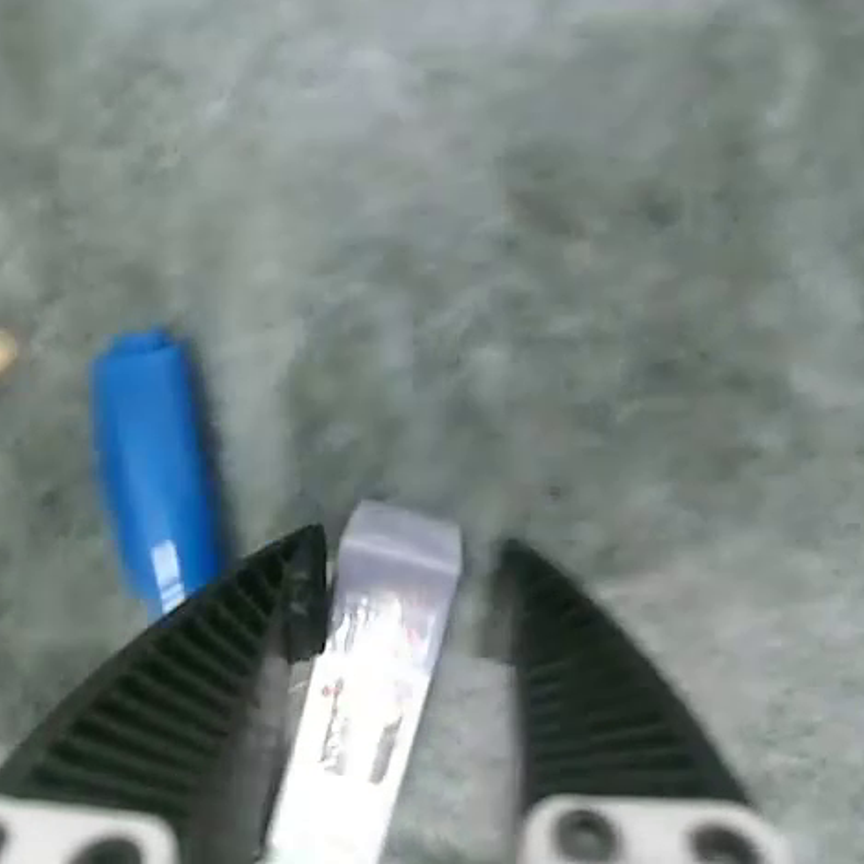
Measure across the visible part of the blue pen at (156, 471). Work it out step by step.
Real span ≈ 1.6 cm
Endpoints: (102, 480), (213, 462)
Apparent span = sqrt((213 - 102)^2 + (480 - 462)^2) = 112 px
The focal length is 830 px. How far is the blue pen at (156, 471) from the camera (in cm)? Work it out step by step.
Distance = focal length * real span / apparent span = 830 * 1.6 / 112 = 11.9 cm
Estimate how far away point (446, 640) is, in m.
0.126
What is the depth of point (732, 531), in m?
0.115
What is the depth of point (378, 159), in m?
0.109
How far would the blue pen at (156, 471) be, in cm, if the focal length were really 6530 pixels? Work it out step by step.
Distance = focal length * real span / apparent span = 6530 * 1.6 / 112 = 93.3 cm
